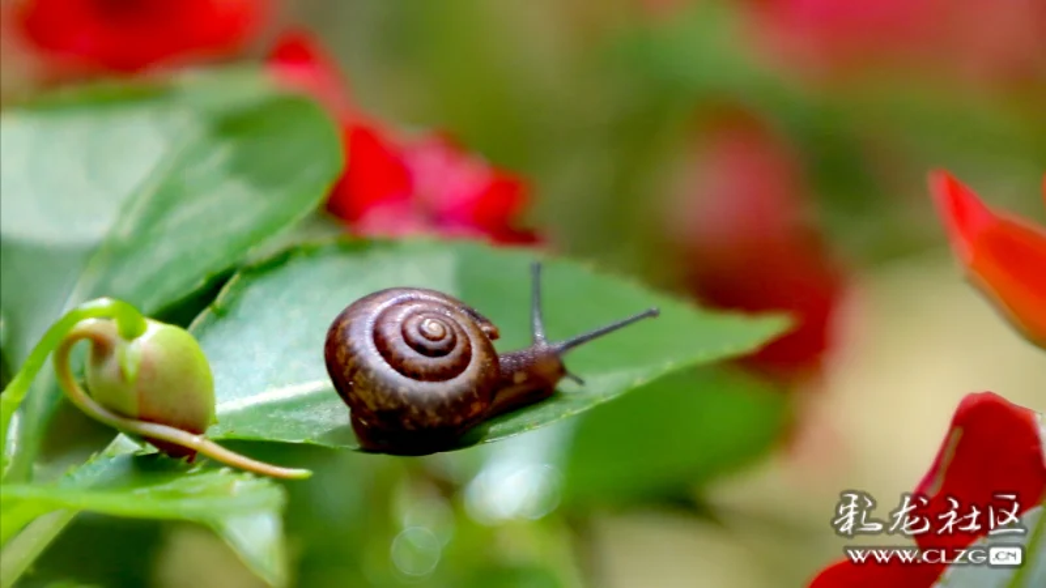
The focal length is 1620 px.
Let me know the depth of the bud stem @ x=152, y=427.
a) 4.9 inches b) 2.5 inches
a)
